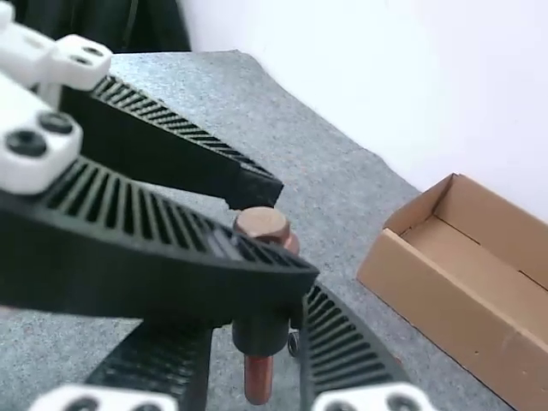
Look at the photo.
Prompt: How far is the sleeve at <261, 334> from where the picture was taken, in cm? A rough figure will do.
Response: ~12 cm

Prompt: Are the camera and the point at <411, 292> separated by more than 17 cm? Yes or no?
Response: yes

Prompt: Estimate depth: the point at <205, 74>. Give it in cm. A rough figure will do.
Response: ~63 cm

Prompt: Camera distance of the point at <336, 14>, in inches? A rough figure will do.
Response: ~22 in

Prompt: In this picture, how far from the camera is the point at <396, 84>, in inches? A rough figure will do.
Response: ~21 in

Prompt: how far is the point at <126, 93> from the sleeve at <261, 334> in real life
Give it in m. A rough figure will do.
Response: ~0.08 m

